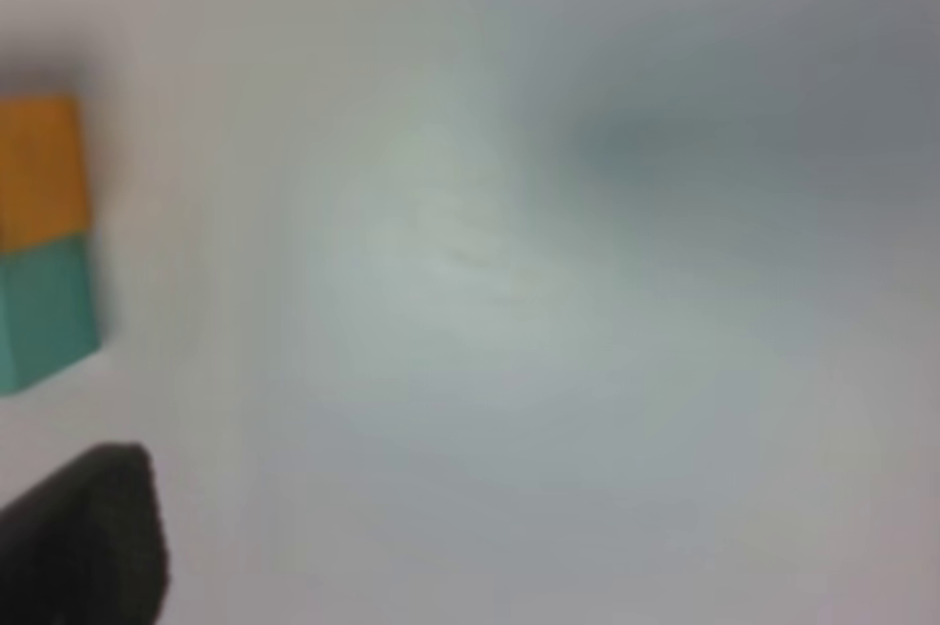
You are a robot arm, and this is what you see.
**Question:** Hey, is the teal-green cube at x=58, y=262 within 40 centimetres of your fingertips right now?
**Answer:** yes

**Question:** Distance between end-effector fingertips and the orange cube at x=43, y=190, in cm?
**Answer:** 19.6 centimetres

